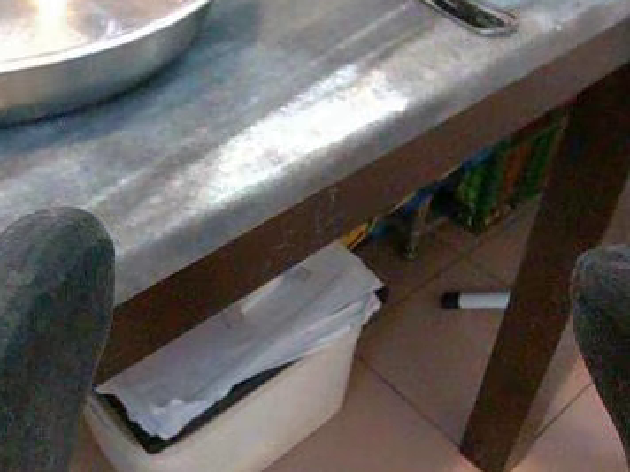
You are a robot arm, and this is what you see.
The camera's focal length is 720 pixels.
1. how much further is the point at (549, 425) than the point at (73, 313) from the cam
Use cm. Roughly is fine. Say it as you would aloud.
Eighty-three centimetres.
2. What's nearer the camera in this picture, the point at (87, 168) or the point at (351, 319)?
The point at (87, 168).
3. What's the camera depth reading for the point at (41, 343)? Use cm. Roughly is fine. Say it as you would aloud.
Seven centimetres.
4. What is the Euclidean distance between the point at (549, 425) and the point at (41, 343)? Use cm. Roughly is fine. Say it as you would aloud.
Ninety-three centimetres.
5. Tell me how far it is between the point at (351, 319) and the point at (73, 313). Use cm. Roughly is fine. Say it as you would aloud.
Seventy centimetres.
6. What's the straight distance from the point at (147, 53) over to the point at (87, 168)? Use cm. Roughly is fine. Say it as you would aloud.
Four centimetres.
7. Tell me the distance from the camera to the point at (147, 53). Use cm. Roughly is fine. Say it as you would aloud.
Twenty-two centimetres.
8. distance from camera to the point at (285, 122)? Use cm. Roughly is fine. Say it as you would aloud.
Twenty-three centimetres.
